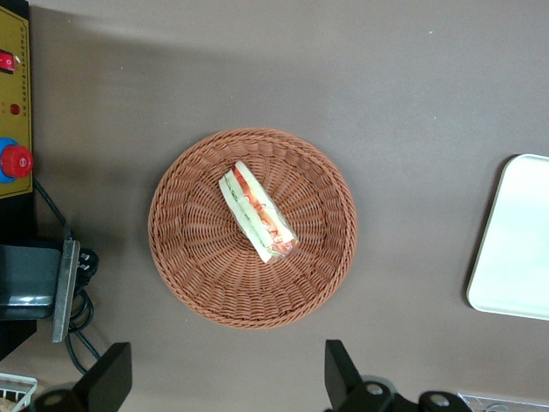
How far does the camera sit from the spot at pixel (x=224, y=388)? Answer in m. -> 0.582
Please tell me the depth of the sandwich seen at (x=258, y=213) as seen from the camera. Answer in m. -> 0.424
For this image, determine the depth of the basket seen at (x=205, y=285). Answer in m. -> 0.520
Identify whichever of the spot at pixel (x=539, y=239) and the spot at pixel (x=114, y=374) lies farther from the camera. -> spot at pixel (x=539, y=239)
